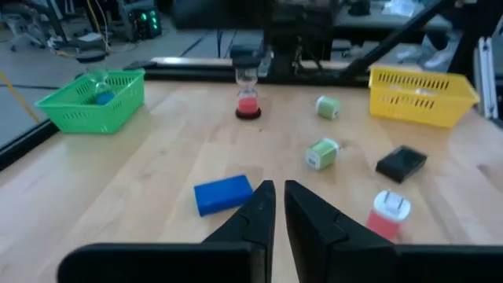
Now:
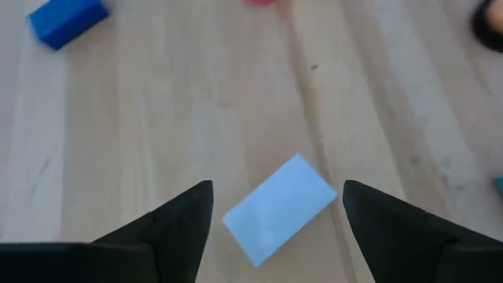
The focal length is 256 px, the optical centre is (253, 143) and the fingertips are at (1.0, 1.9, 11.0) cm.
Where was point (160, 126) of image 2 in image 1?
out of view
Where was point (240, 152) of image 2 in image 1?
out of view
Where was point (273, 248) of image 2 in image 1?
out of view
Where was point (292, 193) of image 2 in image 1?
out of view
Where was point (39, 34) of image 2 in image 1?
[199, 203]
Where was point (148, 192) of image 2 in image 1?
out of view
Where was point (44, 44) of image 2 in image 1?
[197, 210]
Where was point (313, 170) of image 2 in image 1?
out of view
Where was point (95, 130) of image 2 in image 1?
out of view
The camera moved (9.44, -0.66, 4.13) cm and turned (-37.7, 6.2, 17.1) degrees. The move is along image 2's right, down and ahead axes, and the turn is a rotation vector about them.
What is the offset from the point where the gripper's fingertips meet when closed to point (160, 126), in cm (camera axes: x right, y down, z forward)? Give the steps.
Match in image 1: out of view, so can't triangulate
Depth ≈ 18.9 cm
Right of the camera = (x - centre x) · depth / focal length = (160 - 253) · 18.9 / 256 = -6.9 cm
Down from the camera = (y - centre y) · depth / focal length = (126 - 143) · 18.9 / 256 = -1.3 cm
From the fingertips = (right, down, depth) - fingertips = (-6.9, -1.3, 18.9) - (1.0, 1.9, 11.0) = (-7.9, -3.2, 7.9) cm
Would closing now pinch that exact spot? no
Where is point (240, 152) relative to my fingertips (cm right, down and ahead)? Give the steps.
Match in image 1: out of view, so can't triangulate
Depth ≈ 17.5 cm
Right of the camera = (x - centre x) · depth / focal length = (240 - 253) · 17.5 / 256 = -0.9 cm
Down from the camera = (y - centre y) · depth / focal length = (152 - 143) · 17.5 / 256 = 0.6 cm
From the fingertips = (right, down, depth) - fingertips = (-0.9, 0.6, 17.5) - (1.0, 1.9, 11.0) = (-1.9, -1.3, 6.5) cm
Would closing now pinch that exact spot? no
